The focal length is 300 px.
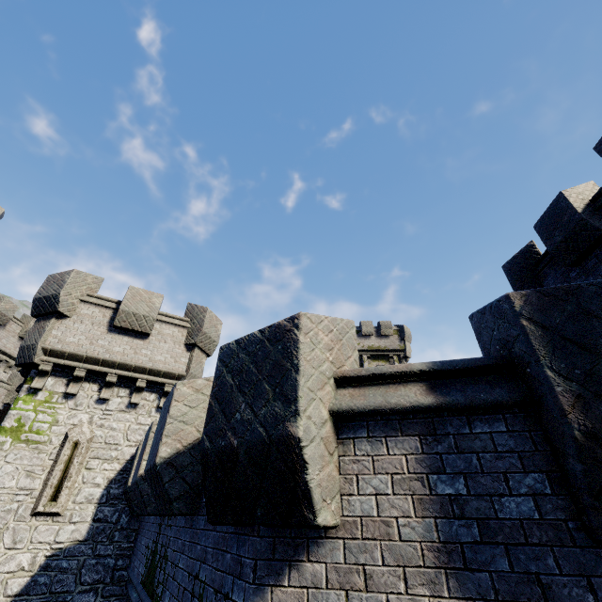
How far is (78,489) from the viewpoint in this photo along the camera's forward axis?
30.5ft

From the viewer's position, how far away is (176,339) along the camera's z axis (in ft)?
41.7

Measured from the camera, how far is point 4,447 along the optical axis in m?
8.99

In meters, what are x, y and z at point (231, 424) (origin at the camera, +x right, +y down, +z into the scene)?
(-0.70, 1.25, 3.03)

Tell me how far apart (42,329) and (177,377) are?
483cm

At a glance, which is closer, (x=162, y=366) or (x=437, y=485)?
(x=437, y=485)

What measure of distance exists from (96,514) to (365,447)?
1073 cm

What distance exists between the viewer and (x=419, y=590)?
216cm

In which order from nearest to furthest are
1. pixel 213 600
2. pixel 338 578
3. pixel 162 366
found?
pixel 338 578 → pixel 213 600 → pixel 162 366

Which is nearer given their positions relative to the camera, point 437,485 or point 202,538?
point 437,485

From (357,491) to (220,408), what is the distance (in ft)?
5.22

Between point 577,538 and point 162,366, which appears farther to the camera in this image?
point 162,366

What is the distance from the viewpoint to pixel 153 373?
11641mm

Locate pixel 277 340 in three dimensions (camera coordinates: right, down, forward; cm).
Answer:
(-26, 42, 322)

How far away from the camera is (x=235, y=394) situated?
10.6ft

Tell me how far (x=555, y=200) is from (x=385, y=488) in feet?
34.1

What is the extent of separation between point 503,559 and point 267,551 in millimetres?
1780

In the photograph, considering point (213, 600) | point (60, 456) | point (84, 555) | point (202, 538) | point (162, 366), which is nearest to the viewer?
point (213, 600)

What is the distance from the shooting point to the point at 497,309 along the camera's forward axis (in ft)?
10.00

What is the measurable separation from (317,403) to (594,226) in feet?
31.2

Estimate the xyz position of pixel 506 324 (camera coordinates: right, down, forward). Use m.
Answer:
(1.96, 0.22, 2.88)

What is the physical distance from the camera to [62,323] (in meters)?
11.0

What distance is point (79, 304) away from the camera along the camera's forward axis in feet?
37.9
